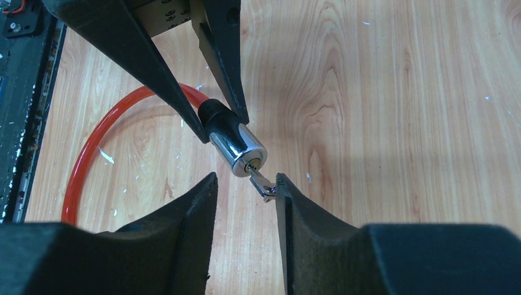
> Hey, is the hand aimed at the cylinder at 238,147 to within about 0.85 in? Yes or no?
Yes.
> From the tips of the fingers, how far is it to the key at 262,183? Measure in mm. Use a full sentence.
The distance separating the key at 262,183 from the fingertips is 9 mm.
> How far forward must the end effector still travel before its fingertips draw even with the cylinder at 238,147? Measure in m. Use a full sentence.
Along the tool axis, the cylinder at 238,147 sits beyond the tool tip by 0.017 m.
